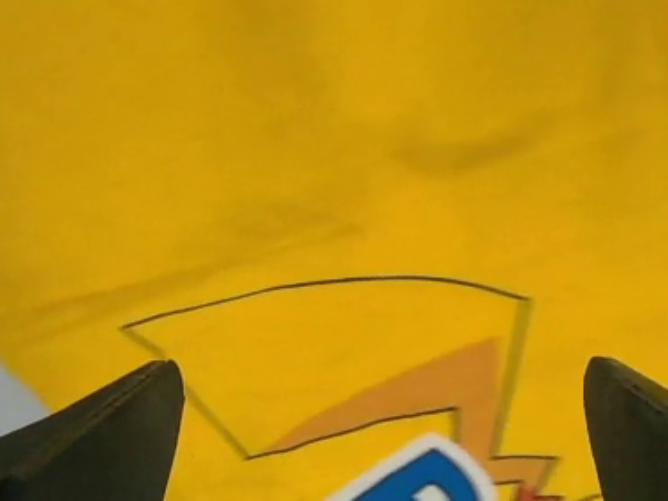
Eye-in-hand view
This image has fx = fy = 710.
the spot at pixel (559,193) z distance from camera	11 inches
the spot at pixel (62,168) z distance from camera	11 inches
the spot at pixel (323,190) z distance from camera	11 inches
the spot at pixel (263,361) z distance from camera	12 inches
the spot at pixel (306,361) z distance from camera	12 inches
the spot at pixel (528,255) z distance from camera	11 inches
